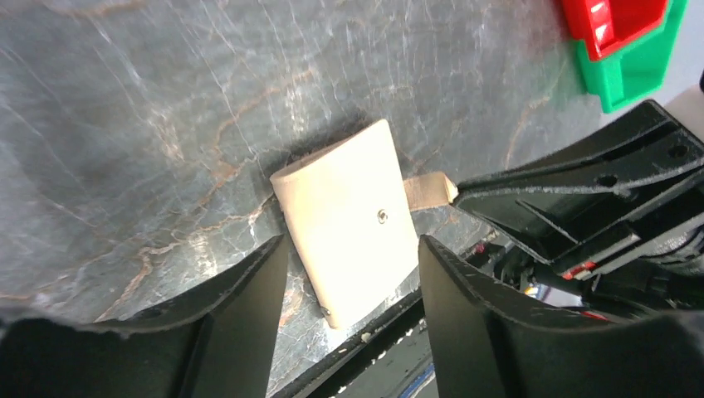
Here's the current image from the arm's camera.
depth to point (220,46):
14.9 centimetres.
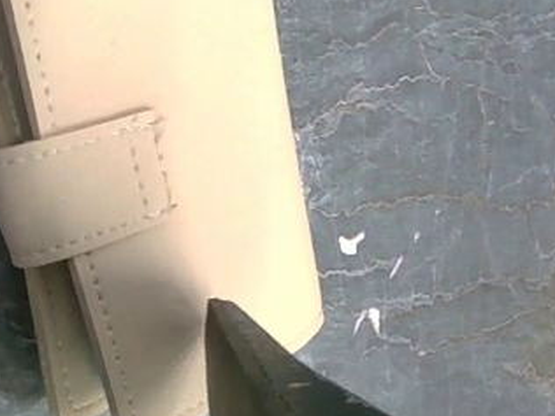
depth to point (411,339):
24.6 centimetres.
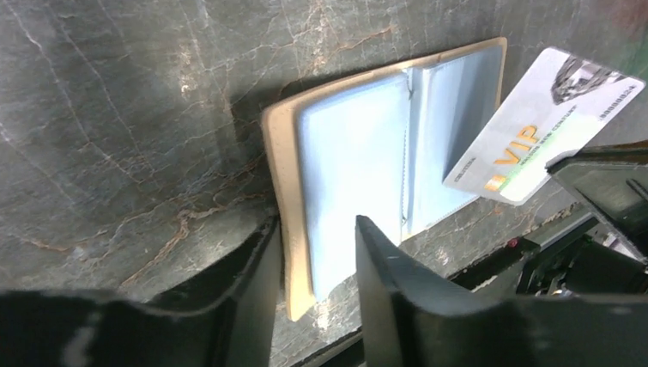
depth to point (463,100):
19.5 centimetres.
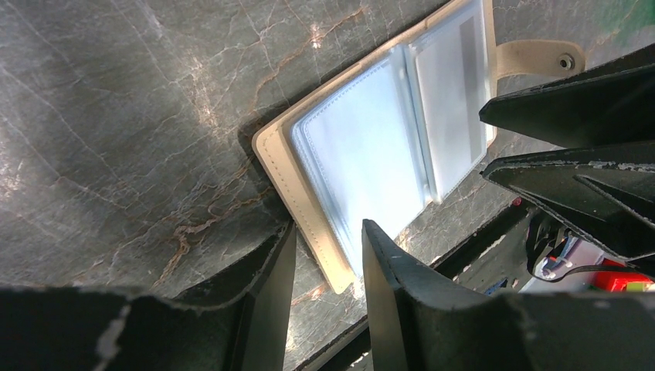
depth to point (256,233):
14.2 centimetres.
